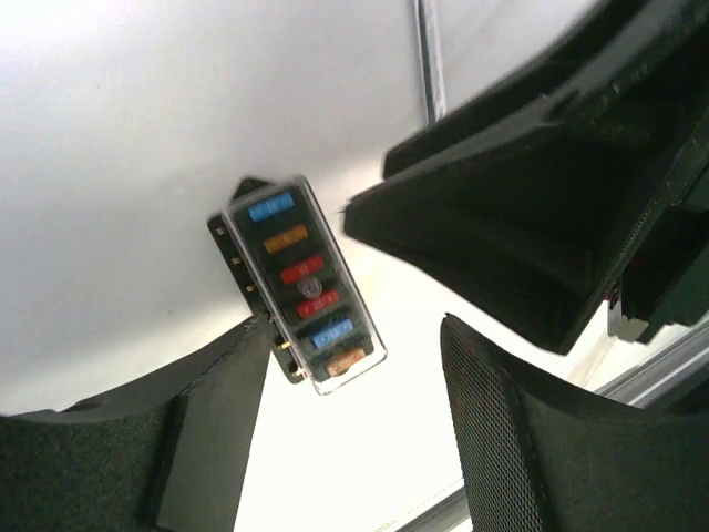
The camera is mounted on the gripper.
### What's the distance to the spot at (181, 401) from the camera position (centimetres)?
I'd say 8.2cm.

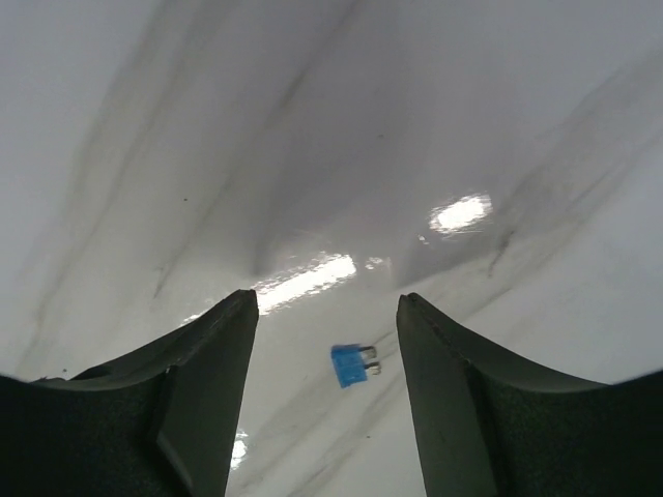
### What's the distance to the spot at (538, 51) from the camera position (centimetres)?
I'd say 11.8cm.

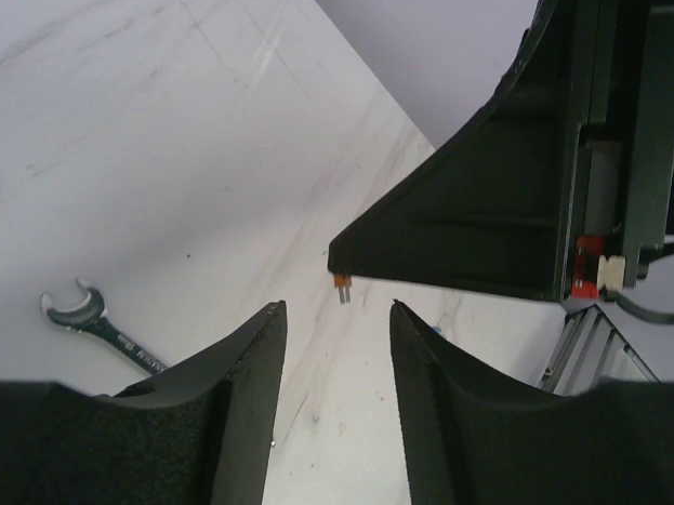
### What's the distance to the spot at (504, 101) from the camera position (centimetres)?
I'd say 13.3cm.

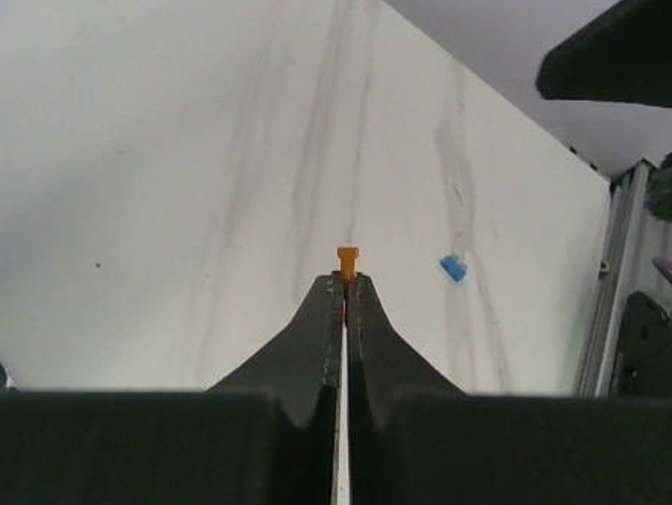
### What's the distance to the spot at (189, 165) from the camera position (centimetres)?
I'd say 38.7cm.

